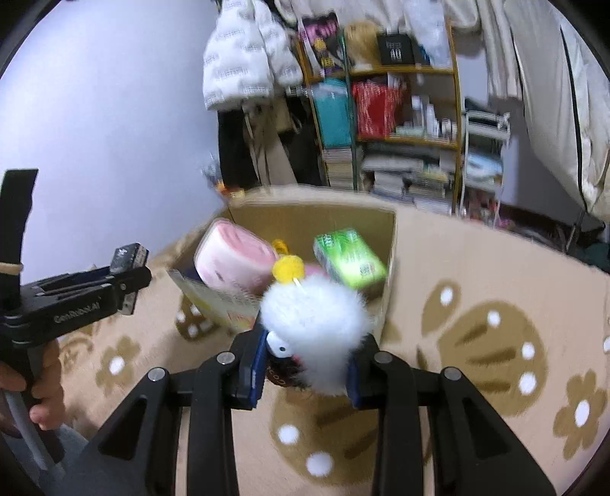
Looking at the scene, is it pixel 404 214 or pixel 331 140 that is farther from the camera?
pixel 331 140

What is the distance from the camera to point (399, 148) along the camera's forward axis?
3.184 ft

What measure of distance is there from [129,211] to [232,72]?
0.854m

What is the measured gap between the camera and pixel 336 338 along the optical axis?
0.302 feet

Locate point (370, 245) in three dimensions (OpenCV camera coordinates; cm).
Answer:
(8.6, -0.9, 29.5)

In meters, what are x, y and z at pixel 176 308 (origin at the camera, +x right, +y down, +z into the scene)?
(-0.217, 0.095, 0.351)

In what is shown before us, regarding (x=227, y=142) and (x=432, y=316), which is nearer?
(x=432, y=316)

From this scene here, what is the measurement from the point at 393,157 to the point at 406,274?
0.891m

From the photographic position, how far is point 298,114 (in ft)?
3.744

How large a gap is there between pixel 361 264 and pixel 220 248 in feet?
0.465

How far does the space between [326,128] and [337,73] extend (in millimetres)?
281

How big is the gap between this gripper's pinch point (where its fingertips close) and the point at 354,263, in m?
0.127

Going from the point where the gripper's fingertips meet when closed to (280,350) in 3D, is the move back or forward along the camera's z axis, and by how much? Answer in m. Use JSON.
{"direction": "back", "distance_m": 0.033}

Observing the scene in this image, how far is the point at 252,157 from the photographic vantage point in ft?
3.787

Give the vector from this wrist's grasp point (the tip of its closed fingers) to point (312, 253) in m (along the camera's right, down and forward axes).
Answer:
(0.011, -0.035, 0.220)

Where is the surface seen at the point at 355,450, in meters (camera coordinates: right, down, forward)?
(0.050, 0.191, 0.165)

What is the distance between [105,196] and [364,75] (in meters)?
1.357

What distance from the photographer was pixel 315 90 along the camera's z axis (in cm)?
88.8

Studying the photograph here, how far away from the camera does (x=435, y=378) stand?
0.065 m

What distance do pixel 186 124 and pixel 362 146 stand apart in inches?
38.21

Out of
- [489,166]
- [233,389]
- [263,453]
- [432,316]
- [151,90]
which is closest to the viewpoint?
[233,389]

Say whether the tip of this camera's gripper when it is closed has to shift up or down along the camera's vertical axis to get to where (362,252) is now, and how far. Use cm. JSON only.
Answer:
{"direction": "up", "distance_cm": 3.7}

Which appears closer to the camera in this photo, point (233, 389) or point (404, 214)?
point (233, 389)

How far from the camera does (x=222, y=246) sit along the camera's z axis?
0.206 meters

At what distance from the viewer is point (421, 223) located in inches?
16.05

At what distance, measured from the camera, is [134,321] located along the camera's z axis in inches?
13.52

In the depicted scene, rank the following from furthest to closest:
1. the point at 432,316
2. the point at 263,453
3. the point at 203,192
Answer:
the point at 203,192
the point at 432,316
the point at 263,453
